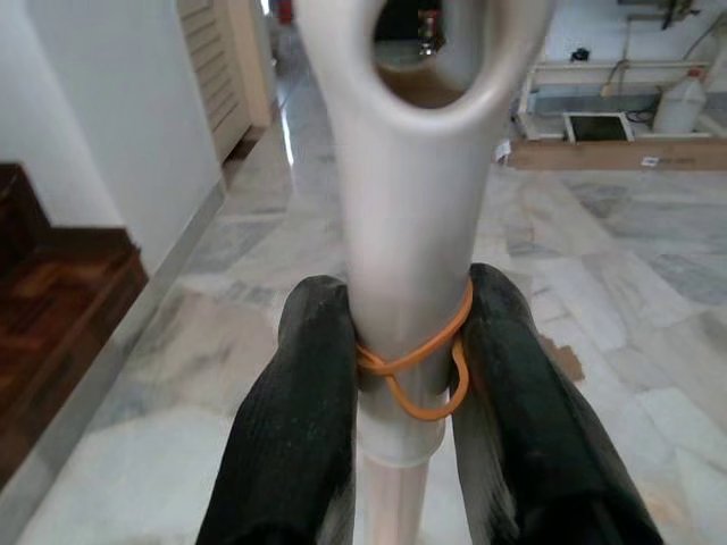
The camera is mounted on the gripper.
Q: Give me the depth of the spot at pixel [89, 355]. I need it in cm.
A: 96.7 cm
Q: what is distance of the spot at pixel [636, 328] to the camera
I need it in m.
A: 1.114 m
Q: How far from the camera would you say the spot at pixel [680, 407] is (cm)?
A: 94.6 cm
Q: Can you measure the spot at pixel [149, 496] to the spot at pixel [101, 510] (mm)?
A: 82 mm
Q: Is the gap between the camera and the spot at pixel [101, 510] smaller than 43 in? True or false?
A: True
